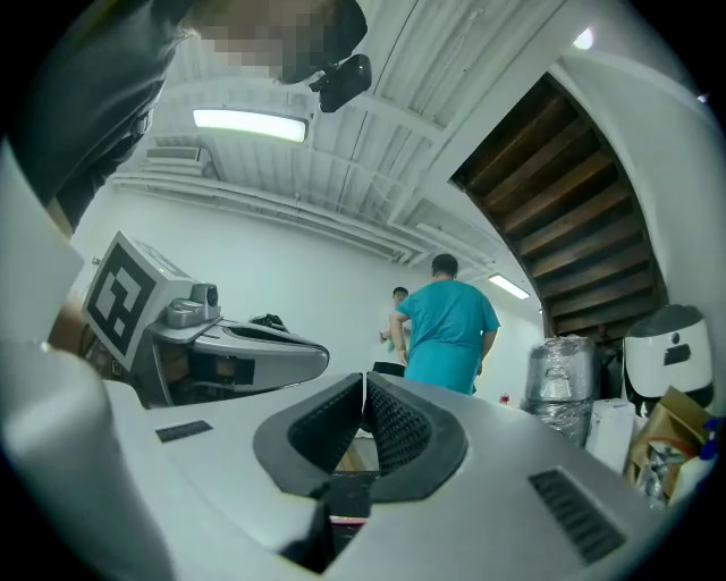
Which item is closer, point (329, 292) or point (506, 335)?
point (329, 292)

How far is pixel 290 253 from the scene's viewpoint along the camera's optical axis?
1972mm

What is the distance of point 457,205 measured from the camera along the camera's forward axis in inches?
54.66

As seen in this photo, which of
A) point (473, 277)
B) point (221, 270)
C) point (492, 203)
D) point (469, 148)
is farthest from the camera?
point (473, 277)

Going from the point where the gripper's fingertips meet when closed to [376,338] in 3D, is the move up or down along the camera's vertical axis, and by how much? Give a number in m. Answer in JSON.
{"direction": "down", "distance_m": 0.525}

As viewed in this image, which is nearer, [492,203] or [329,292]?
[492,203]

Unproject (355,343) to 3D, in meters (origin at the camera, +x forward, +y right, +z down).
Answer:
(1.902, -0.085, 0.608)

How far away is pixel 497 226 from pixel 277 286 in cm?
227.6

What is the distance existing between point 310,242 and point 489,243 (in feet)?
7.515

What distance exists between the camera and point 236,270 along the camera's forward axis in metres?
1.741

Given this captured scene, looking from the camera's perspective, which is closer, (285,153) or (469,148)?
(469,148)

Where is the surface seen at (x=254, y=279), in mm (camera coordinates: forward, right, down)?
(1779, -1237, -113)

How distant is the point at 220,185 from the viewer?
1.482 m

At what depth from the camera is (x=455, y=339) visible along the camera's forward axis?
2.826ft

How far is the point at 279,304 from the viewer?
179.6 centimetres

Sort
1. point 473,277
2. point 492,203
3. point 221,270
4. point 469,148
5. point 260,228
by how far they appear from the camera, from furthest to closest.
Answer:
1. point 473,277
2. point 260,228
3. point 221,270
4. point 492,203
5. point 469,148

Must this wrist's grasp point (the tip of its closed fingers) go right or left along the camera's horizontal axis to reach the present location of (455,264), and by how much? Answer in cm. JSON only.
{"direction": "right", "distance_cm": 64.8}

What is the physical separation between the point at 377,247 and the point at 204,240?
2.248 m

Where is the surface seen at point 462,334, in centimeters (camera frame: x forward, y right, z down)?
(86.0, 54.7, 24.6)

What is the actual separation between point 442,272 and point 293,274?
1.581 m

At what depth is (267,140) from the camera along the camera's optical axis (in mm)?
1140

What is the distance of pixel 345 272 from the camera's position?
2092mm

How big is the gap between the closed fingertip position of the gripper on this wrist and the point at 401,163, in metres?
1.783

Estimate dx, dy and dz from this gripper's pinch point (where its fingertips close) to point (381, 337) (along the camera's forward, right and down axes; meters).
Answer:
(1.889, 0.227, 0.516)

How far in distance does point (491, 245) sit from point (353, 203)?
1.844 m

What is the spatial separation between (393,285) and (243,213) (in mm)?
2217

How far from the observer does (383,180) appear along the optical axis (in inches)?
61.64
